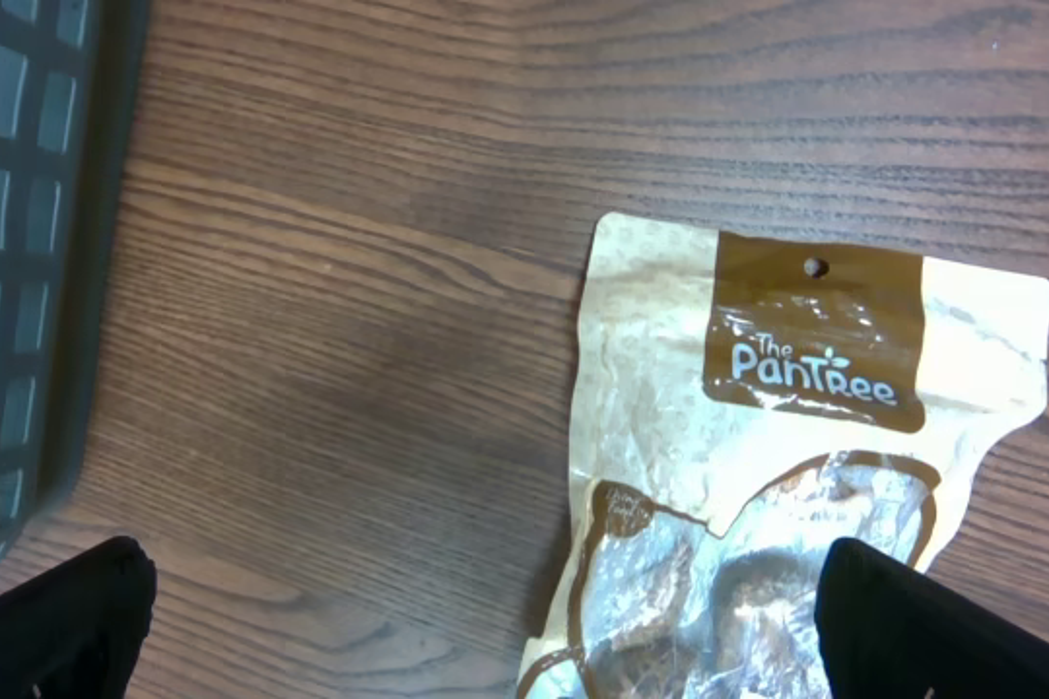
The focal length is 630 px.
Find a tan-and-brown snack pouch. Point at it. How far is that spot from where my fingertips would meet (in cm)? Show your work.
Where the fingertips would meet: at (468, 575), depth ≈ 9.5 cm
Tan-and-brown snack pouch: at (814, 371), depth ≈ 20.9 cm
Ahead = object depth - fingertip depth = 20.9 - 9.5 = 11.4 cm
Right of the fingertips ≈ 11.4 cm
Down from the fingertips ≈ -2.7 cm
Total distance = √(ahead² + right² + down²) = √(11.4² + 11.4² + (-2.7)²) = 16.3 cm
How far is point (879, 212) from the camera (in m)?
0.222
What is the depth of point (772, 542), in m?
0.217
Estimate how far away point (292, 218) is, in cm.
26.1
